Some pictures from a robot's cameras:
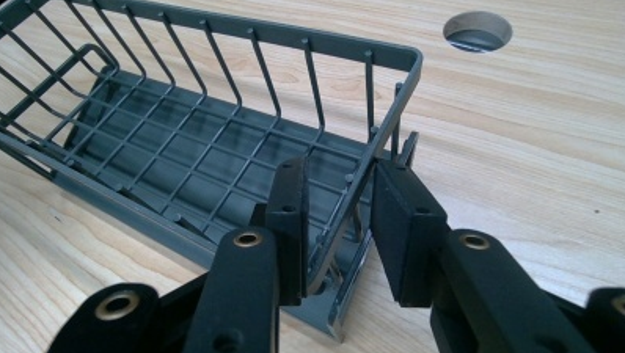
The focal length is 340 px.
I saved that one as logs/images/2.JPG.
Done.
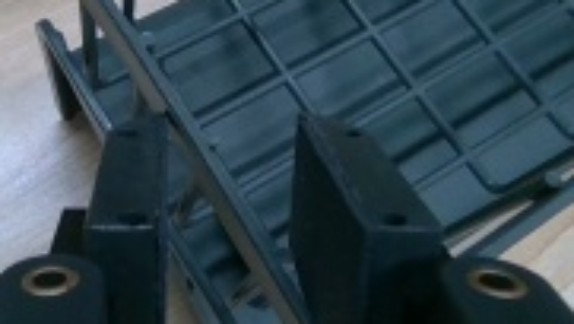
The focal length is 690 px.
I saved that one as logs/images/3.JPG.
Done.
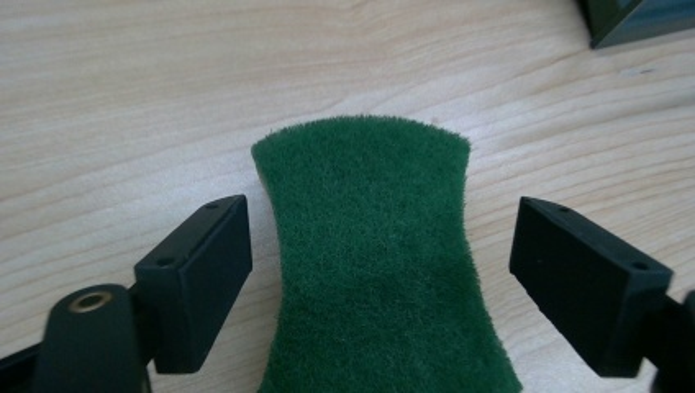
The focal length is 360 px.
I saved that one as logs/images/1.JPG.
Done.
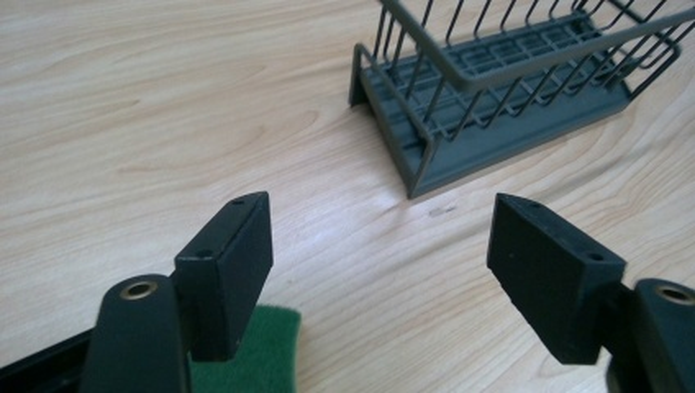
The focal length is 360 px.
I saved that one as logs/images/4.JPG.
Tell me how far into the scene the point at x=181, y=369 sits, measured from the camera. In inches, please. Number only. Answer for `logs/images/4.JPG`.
1.9

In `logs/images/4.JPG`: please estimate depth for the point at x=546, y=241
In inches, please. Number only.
3.0

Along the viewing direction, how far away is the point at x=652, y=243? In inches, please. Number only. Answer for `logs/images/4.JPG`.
9.8

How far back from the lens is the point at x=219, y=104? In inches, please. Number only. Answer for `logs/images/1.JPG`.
5.9

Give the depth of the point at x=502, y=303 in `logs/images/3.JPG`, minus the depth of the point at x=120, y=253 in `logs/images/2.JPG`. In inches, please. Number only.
-5.6

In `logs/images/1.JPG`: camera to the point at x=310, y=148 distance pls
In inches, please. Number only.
4.6

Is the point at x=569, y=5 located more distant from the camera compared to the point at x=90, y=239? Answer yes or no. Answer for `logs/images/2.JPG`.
Yes.

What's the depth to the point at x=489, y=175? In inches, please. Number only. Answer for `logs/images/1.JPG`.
6.0

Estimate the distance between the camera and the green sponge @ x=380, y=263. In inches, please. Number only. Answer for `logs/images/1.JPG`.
4.1

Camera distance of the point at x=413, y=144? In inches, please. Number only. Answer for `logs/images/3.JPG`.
8.2

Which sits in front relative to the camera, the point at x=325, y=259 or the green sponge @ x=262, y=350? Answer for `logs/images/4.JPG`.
green sponge @ x=262, y=350

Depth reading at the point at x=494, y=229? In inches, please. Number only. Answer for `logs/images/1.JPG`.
5.7

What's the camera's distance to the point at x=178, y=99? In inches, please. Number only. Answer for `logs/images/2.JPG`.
9.8

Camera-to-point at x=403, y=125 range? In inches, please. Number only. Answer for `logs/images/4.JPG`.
9.5

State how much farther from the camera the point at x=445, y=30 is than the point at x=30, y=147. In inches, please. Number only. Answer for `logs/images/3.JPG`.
1.2

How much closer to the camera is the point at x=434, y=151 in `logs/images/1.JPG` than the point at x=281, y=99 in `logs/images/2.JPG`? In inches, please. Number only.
5.5

